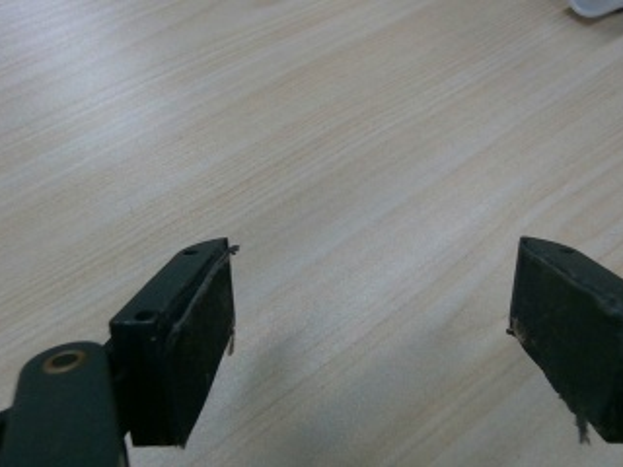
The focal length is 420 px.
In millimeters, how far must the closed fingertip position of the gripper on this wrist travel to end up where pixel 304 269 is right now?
30

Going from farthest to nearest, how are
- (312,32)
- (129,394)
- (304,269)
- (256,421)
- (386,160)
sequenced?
1. (312,32)
2. (386,160)
3. (304,269)
4. (256,421)
5. (129,394)

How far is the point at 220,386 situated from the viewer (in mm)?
118

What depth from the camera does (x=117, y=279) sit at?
138mm

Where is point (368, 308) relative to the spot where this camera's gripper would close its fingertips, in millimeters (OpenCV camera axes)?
(0, 15, 14)

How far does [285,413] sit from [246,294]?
37 millimetres

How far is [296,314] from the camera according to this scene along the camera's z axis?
5.00 inches

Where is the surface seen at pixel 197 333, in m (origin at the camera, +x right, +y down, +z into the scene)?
(-0.021, 0.019, 0.081)

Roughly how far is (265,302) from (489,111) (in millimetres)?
115

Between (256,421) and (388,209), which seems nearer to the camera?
(256,421)

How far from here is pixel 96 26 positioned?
8.21 inches

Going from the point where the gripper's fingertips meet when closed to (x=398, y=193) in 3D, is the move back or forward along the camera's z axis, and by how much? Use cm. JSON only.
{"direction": "forward", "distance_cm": 3.4}

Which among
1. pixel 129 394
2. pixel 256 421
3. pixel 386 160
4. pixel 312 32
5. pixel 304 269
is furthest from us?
pixel 312 32

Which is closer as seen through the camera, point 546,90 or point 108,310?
point 108,310

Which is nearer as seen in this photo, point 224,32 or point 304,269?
point 304,269

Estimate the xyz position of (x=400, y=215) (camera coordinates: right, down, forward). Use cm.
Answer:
(3.0, -0.6, 14.2)

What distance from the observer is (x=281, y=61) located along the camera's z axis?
18.7 centimetres

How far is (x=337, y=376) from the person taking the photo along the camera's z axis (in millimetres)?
117

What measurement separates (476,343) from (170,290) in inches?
3.37

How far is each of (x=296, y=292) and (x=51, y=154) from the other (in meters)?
0.112

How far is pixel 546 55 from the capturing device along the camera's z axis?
7.04 inches

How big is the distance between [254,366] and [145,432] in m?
0.050

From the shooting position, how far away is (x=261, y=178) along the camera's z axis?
0.506ft

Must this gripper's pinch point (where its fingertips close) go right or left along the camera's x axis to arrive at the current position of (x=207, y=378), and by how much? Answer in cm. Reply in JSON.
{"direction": "left", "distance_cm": 3.8}

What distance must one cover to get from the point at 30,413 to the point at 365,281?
91mm

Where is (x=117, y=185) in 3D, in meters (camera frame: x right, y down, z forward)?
(-0.069, -0.017, 0.157)

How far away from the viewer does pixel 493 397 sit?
0.362 ft
